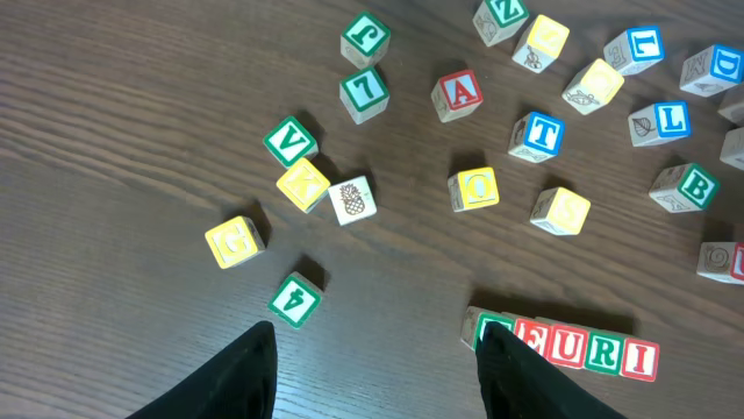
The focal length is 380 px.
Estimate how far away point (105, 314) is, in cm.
29.3
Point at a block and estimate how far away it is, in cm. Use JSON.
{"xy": [234, 238], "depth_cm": 27.8}
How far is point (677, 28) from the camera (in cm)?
35.9
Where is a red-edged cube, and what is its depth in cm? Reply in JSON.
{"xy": [639, 368], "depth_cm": 29.6}
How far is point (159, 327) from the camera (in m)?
0.30
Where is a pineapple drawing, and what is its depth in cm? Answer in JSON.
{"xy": [352, 199], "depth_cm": 28.7}
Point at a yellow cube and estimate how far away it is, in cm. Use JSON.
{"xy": [303, 184], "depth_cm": 28.5}
